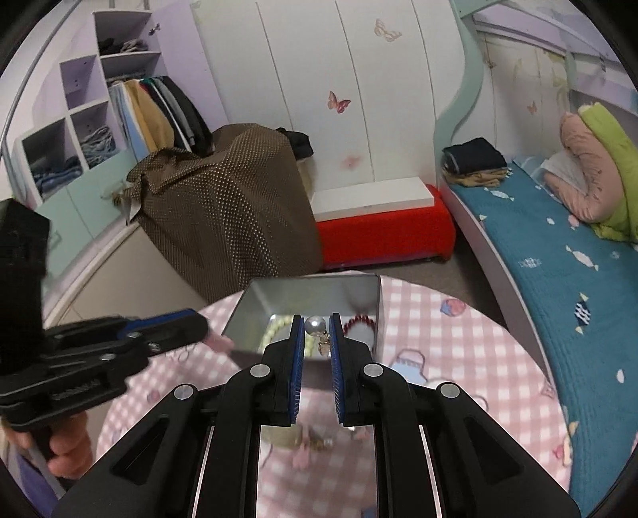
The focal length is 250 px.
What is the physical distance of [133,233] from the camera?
75.3 centimetres

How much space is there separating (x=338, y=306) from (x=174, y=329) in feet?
0.612

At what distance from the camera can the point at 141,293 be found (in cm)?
76.4

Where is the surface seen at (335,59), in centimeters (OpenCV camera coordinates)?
(11.0, -107.1, 94.7)

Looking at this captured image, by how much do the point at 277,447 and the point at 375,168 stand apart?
141.6 cm

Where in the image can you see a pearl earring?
(315,325)

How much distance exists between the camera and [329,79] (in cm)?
102.7

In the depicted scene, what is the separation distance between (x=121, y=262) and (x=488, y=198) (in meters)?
1.525

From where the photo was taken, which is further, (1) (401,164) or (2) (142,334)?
(1) (401,164)

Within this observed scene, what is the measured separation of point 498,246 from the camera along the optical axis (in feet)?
2.248

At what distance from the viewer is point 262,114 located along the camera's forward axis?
3.899 ft

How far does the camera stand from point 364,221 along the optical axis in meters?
1.156

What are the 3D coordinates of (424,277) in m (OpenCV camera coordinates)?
(0.590, 0.066, 1.228)

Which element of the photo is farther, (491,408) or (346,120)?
(346,120)

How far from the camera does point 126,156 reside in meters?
0.761

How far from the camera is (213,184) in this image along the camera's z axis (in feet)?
2.158

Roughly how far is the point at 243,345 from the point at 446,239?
3.958 feet

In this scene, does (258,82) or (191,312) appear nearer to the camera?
(191,312)
